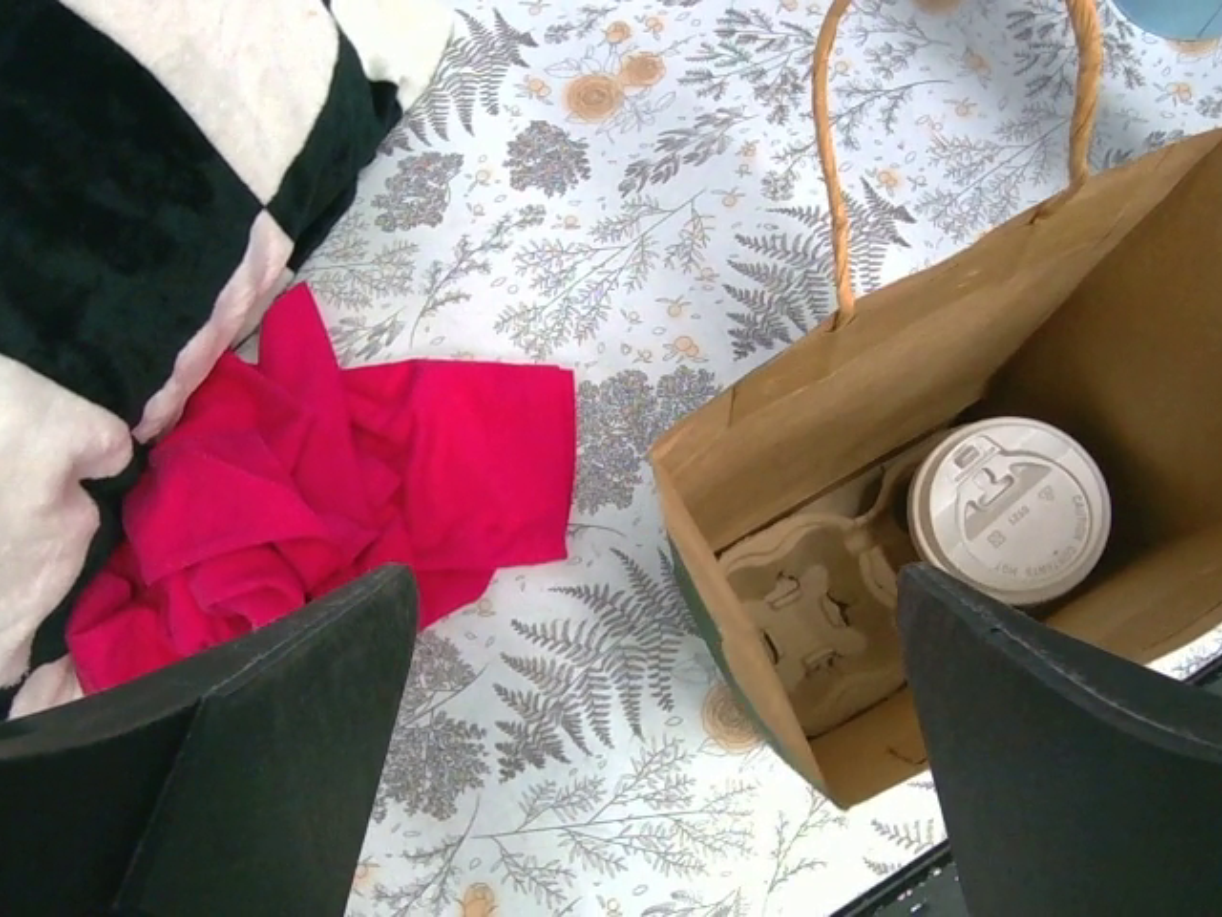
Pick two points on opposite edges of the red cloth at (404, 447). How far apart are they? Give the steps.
True size ≈ 24.7 cm
Edges: (127, 503), (573, 413)
Size in pixels = √((573 − 127)² + (503 − 413)²) = 455 px
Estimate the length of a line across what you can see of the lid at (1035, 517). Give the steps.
True size ≈ 8.7 cm
Edges: (924, 462), (1102, 551)
Size in pixels = √((1102 − 924)² + (551 − 462)²) = 199 px
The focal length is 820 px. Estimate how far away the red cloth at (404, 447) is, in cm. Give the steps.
Depth = focal length × true size ÷ size in pixels = 820 × 24.7 ÷ 455 = 44.5 cm
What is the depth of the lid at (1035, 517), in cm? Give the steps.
Depth = focal length × true size ÷ size in pixels = 820 × 8.7 ÷ 199 = 35.8 cm
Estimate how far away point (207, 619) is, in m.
0.413
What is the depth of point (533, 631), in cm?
48.1
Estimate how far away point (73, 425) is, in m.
0.376
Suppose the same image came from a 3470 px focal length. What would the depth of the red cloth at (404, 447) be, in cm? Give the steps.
Depth = focal length × true size ÷ size in pixels = 3470 × 24.7 ÷ 455 = 188.4 cm
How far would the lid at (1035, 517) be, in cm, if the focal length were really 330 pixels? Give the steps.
Depth = focal length × true size ÷ size in pixels = 330 × 8.7 ÷ 199 = 14.4 cm
